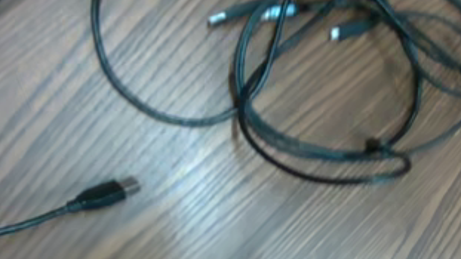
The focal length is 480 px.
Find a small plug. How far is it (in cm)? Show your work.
Position in the image: (110, 193)
Opposite edges: (67, 207), (139, 183)
Size in the image = sqrt((139 - 67)^2 + (207 - 183)^2) = 76 px
Real size: about 4.9 cm
Distance from the camera = focal length * real size / size in the image = 480 * 4.9 / 76 = 30.9 cm
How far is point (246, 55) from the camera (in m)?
0.370
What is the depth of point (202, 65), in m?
0.360
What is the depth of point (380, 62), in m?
0.403
